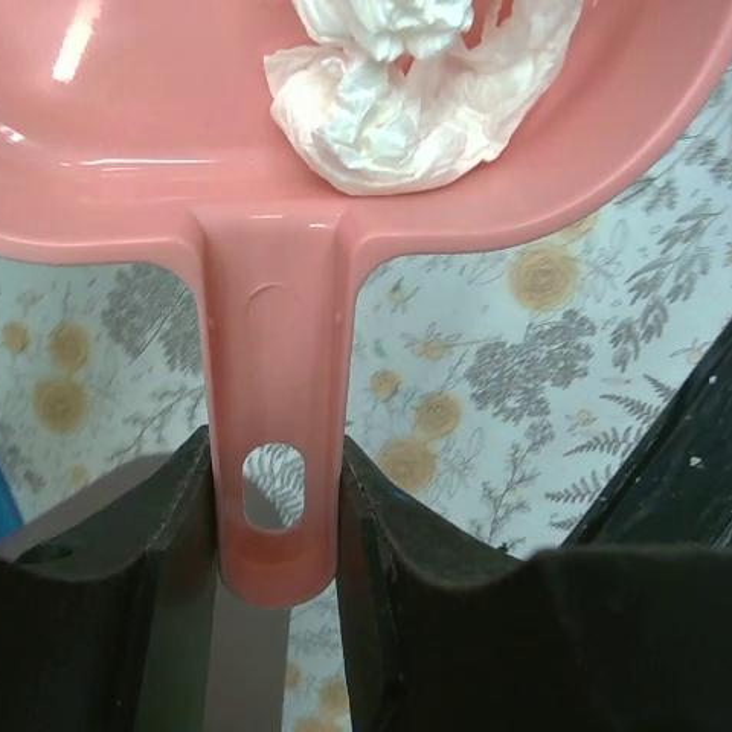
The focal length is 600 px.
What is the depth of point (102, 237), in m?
0.091
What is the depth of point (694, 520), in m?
0.378
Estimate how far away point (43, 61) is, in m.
0.101
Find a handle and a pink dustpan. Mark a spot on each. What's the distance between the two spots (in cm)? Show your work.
Handle: at (275, 301), depth ~ 10.3 cm
Pink dustpan: at (41, 130), depth ~ 10.7 cm
Offset across the image ~ 5.2 cm
Depth offset = 10.7 - 10.3 = 0.4 cm
Total distance = sqrt(offset across the image**2 + depth offset**2) = sqrt(5.2**2 + 0.4**2) = 5.2 cm
